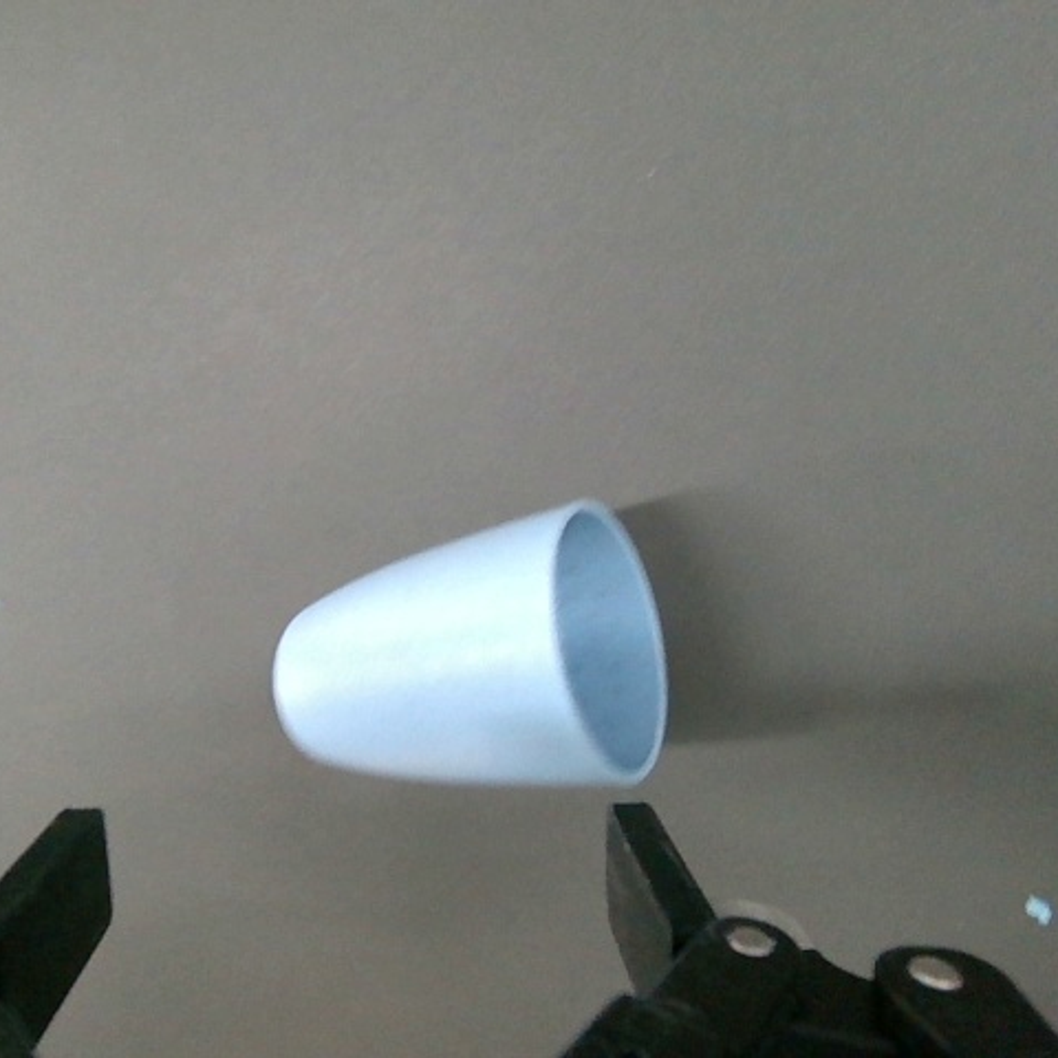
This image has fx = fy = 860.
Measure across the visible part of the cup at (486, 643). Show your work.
True span ≈ 12.3 cm
Endpoints: (278, 643), (662, 643)
Span in pixels = 662 - 278 = 384 px
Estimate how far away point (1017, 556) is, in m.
0.224
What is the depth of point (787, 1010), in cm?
9.5
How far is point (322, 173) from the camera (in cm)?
28.4
